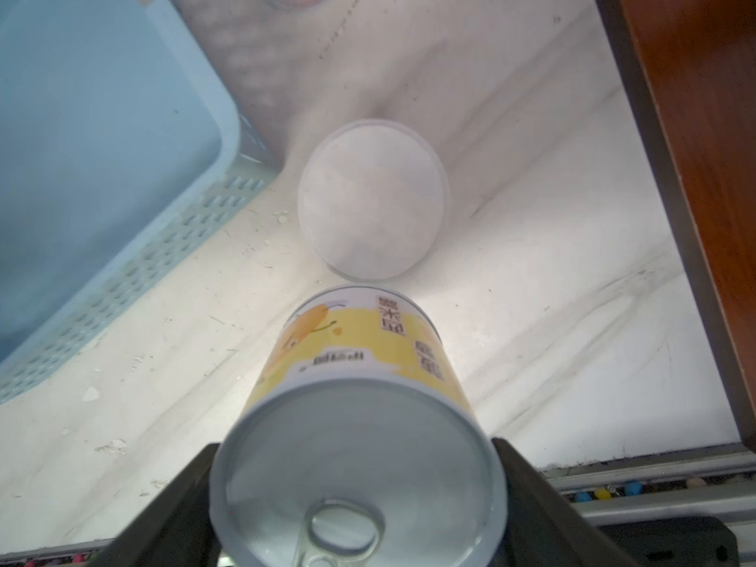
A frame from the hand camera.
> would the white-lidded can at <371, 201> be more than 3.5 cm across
yes
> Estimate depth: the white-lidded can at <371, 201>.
about 13.7 cm
